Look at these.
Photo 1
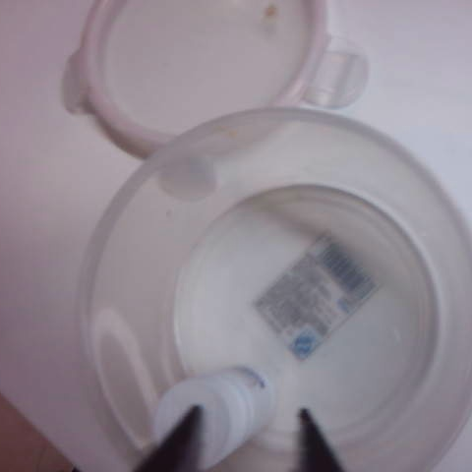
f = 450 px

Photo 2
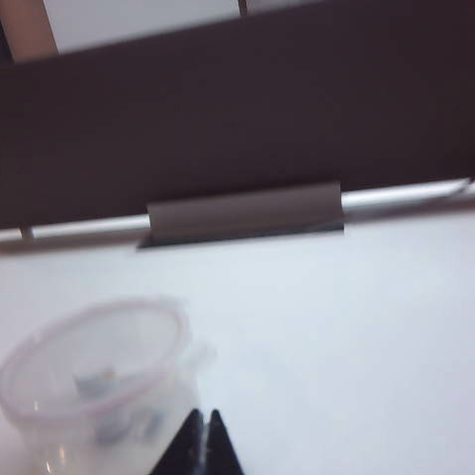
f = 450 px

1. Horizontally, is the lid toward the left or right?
Left
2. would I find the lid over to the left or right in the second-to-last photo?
Left
